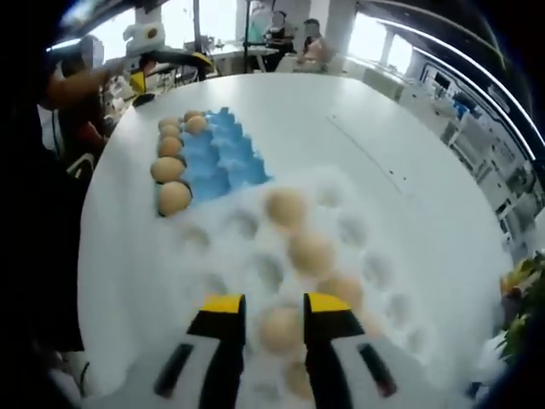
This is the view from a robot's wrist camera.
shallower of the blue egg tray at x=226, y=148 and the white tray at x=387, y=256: The white tray
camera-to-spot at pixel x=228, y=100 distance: 15.7 in
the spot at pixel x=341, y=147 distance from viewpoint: 11.9 in
